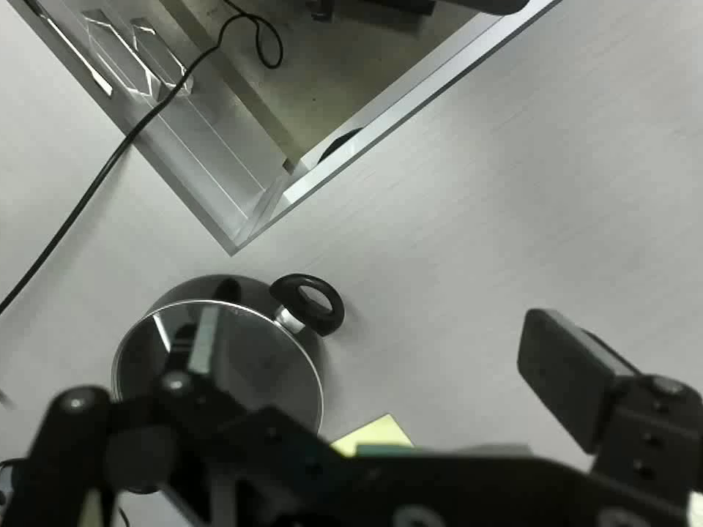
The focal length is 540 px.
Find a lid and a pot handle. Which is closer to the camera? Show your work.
Lid: at (209, 342), depth ≈ 13.3 cm
Pot handle: at (324, 319), depth ≈ 56.0 cm
Comparison: 13.3 < 56.0
Closer to the camera: lid
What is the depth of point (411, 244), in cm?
62.7
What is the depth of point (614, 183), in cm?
56.8
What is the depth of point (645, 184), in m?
0.564
